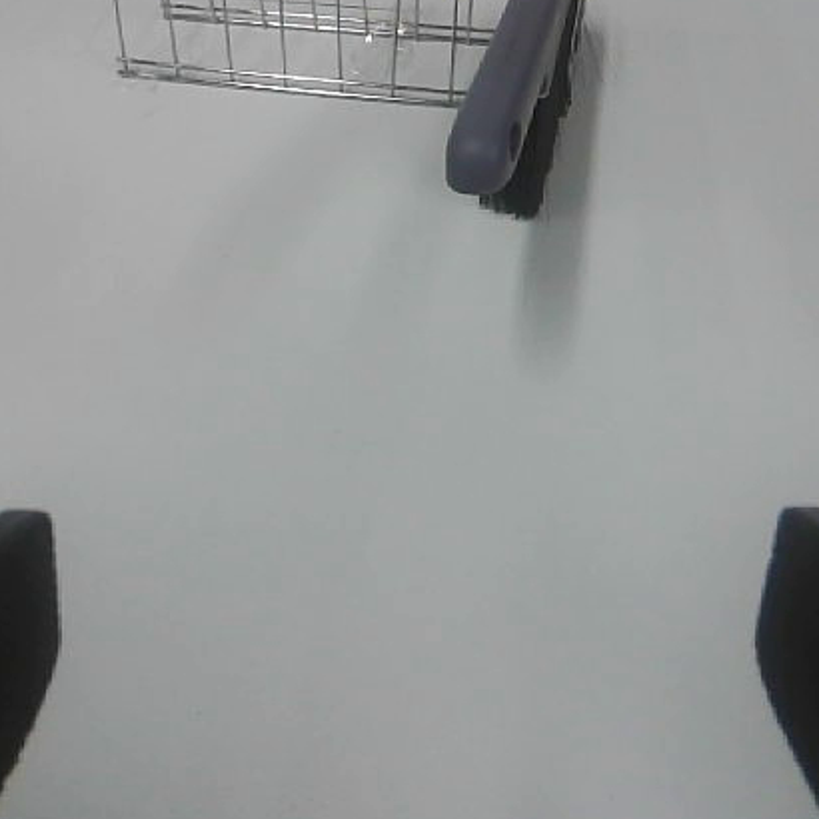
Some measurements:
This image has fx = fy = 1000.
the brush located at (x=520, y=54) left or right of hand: right
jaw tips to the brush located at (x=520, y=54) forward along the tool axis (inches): 15
